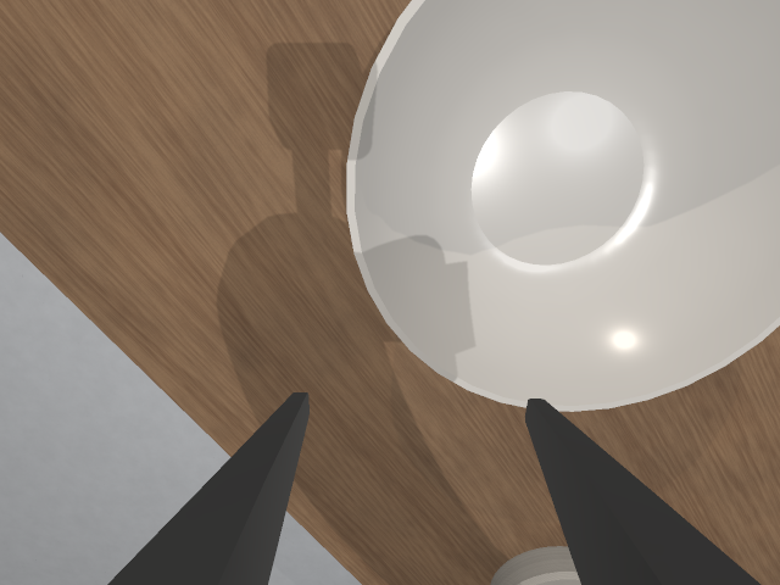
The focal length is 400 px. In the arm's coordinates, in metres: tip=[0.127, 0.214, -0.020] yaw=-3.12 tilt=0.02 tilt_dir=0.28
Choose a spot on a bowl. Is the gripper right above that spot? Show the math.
Bowl: at (572, 193)
Going straight down, the gripper lands at: (413, 311)
Gap right in the picture: about 0.071 m
Gap up in the picture: about 0.046 m
Picture right, in the arm's axes = (cos(yaw), sin(yaw)) = (cos(-3.12), sin(-3.12)) = (-1.000, -0.022)
Picture up, in the arm's axes = (-sin(yaw), cos(yaw)) = (0.022, -1.000)
Move = gap right * picture right + gap up * picture up = 0.071 * (-1.000, -0.022) + 0.046 * (0.022, -1.000) = (-0.070, -0.048) m
Target = tip + move = (0.127, 0.214) + (-0.070, -0.048) = (0.057, 0.166) m
Distance to move = sqrt((-0.070)^2 + (-0.048)^2) = 0.085 m
Lined up (within 0.02 m)? 0.085 >= 0.02, so no
